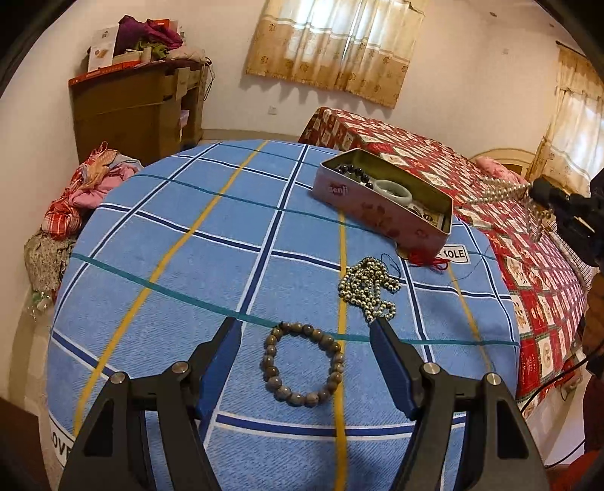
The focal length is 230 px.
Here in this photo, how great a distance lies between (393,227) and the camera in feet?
0.916

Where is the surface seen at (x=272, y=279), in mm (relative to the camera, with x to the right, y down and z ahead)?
(-28, 16, 197)

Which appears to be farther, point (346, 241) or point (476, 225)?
point (476, 225)

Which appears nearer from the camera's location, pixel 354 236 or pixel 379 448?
pixel 379 448

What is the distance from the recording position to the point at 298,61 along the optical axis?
1.460 metres

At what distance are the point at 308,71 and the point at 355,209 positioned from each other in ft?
6.646

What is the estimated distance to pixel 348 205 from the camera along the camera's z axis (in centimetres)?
30.0

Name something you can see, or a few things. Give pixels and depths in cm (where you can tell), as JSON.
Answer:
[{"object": "bed", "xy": [490, 211]}, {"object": "blue table", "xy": [188, 264], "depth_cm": 18.1}, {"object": "brown bead bracelet", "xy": [303, 364]}, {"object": "blue cloth", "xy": [227, 264], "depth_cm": 19.5}]

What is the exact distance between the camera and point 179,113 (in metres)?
0.975

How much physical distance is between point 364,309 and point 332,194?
172 millimetres

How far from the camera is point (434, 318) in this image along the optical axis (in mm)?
204

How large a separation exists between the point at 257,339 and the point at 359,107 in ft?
8.072

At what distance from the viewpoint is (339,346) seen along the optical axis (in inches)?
6.27

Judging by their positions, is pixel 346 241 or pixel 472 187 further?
pixel 472 187

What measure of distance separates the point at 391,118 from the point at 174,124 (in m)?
2.106

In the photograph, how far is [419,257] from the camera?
26.7 centimetres

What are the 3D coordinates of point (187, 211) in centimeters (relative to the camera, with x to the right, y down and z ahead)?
(-12.9, -5.4, 22.9)

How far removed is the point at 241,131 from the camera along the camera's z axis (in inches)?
76.34
